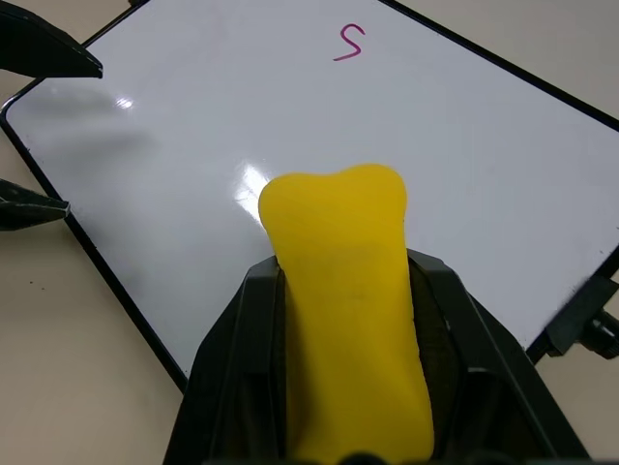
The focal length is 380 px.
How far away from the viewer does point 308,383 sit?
81mm

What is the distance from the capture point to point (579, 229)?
0.416 ft

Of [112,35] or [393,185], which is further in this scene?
[112,35]

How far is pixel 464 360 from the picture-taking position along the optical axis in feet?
0.20

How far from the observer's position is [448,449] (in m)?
0.07

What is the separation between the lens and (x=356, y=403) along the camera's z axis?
0.08 m

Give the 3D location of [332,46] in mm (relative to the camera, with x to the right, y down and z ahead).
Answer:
(13, -88, 179)

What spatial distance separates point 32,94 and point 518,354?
0.24 metres

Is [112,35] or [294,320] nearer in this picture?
[294,320]

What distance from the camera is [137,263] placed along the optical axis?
0.490ft

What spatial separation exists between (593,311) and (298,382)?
9.5 centimetres

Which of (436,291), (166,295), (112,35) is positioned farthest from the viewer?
(112,35)

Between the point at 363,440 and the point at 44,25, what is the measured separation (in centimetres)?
19.1

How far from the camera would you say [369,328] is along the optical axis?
0.264ft

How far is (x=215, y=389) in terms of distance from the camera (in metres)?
0.06

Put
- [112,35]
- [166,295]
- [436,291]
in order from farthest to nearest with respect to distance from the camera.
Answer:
[112,35], [166,295], [436,291]

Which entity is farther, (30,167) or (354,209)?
(30,167)

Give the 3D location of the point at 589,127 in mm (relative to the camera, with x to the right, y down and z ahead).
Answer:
(108, -40, 143)

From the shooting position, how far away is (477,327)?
6.7cm

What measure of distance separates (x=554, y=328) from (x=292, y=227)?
88mm

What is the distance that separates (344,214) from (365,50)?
117mm

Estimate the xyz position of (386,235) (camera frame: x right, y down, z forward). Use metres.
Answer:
(0.019, 0.001, 0.089)

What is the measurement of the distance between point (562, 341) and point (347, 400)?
7.7 cm
